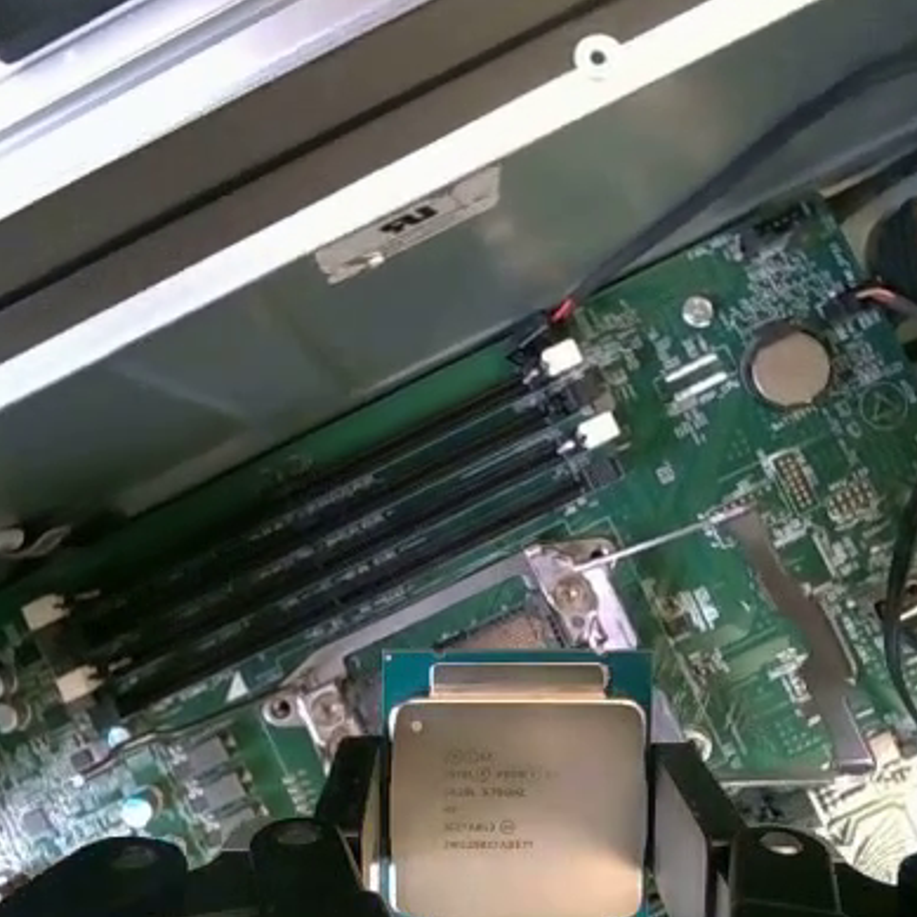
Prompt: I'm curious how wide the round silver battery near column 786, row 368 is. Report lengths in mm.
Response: 22 mm

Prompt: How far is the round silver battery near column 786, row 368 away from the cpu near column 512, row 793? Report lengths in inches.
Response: 6.0 in

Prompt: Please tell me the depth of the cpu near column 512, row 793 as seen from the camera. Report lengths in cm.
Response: 13.8 cm

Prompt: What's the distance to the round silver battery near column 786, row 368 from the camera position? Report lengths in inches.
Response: 9.6 in

